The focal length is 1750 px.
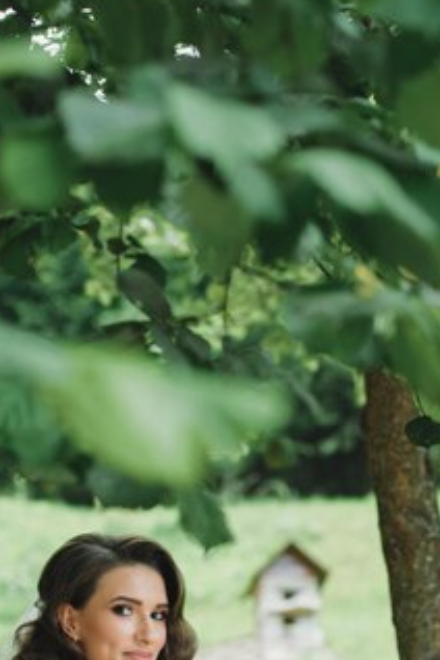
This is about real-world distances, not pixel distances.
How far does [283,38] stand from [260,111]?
13.1 inches

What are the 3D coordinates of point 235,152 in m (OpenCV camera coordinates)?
(0.01, -0.14, 1.35)

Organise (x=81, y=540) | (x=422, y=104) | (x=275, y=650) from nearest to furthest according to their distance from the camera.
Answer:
(x=422, y=104) < (x=81, y=540) < (x=275, y=650)

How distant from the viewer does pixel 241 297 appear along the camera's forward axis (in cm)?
738

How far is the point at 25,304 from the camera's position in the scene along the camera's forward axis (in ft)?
74.0

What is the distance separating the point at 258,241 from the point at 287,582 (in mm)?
11746

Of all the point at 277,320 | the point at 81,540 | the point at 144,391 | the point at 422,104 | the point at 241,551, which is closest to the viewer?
the point at 144,391

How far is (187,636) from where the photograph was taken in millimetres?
3823

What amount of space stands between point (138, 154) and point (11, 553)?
1467 centimetres

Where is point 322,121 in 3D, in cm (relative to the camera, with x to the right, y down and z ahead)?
(9, -18, 157)

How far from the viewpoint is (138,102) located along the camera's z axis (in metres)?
1.41

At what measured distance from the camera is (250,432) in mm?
1236

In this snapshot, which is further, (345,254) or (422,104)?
(345,254)

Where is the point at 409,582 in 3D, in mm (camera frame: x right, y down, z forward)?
(461, 611, 4236)

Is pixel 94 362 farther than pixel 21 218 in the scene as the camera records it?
No

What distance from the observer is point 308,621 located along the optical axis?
13170 millimetres

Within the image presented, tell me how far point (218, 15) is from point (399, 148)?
1.76 feet

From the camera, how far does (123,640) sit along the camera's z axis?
3.54 m

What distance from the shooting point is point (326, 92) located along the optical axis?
178 centimetres

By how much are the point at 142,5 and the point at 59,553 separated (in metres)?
2.03

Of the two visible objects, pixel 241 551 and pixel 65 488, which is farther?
pixel 241 551

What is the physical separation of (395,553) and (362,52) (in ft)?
8.51

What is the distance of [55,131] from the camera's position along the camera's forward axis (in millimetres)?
1521
